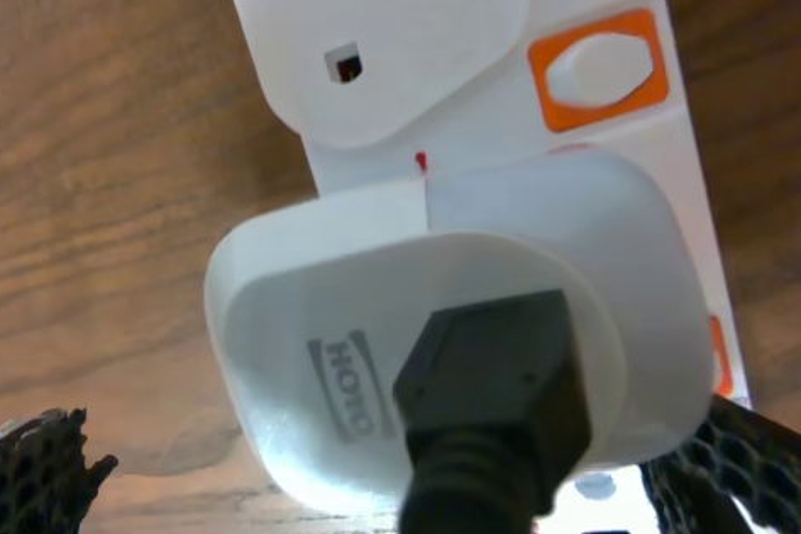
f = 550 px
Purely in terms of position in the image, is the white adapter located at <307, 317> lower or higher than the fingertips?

Higher.

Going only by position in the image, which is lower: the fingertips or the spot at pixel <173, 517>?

The spot at pixel <173, 517>.

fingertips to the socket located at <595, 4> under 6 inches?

Yes.

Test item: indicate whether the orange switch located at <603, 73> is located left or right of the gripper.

Right.

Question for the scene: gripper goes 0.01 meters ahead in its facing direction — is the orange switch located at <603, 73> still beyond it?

Yes.

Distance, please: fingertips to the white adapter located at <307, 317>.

Roughly 3.1 centimeters.

